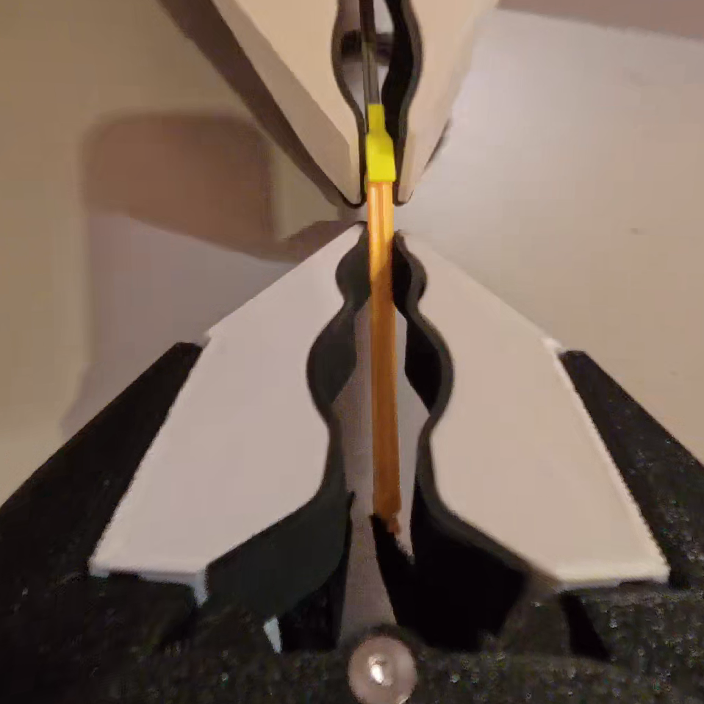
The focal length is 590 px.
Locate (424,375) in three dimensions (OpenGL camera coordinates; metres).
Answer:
(0.013, -0.004, -0.106)

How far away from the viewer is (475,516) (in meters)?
0.07

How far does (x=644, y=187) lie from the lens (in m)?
0.18

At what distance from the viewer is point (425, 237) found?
0.565 ft

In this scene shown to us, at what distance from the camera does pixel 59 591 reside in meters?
0.07

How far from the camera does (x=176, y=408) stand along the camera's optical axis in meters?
0.09

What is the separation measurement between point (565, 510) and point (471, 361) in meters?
0.03

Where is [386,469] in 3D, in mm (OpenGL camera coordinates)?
(8, -24, -129)

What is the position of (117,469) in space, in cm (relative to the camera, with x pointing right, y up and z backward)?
(-2.9, -1.4, -7.8)

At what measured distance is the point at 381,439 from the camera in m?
0.13

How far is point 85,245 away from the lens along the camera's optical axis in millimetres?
156

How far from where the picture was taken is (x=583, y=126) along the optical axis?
0.18 m

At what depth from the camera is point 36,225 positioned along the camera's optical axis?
0.506 feet
